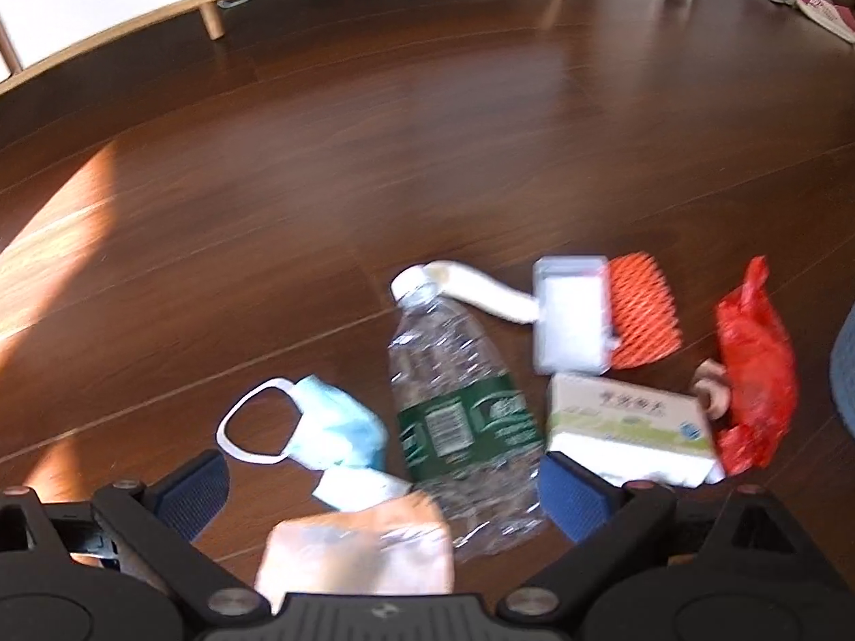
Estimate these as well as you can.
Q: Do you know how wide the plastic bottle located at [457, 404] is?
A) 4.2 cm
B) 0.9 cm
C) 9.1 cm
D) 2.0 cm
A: C
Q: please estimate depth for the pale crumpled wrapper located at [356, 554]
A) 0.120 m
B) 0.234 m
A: B
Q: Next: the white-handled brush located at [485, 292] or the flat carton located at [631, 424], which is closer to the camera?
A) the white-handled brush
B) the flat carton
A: B
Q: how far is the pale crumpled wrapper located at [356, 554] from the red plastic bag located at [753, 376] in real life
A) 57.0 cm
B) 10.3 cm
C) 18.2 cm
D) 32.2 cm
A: D
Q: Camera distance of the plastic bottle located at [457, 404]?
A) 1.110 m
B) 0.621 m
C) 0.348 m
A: C
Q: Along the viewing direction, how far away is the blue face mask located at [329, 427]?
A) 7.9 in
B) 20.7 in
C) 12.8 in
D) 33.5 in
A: C
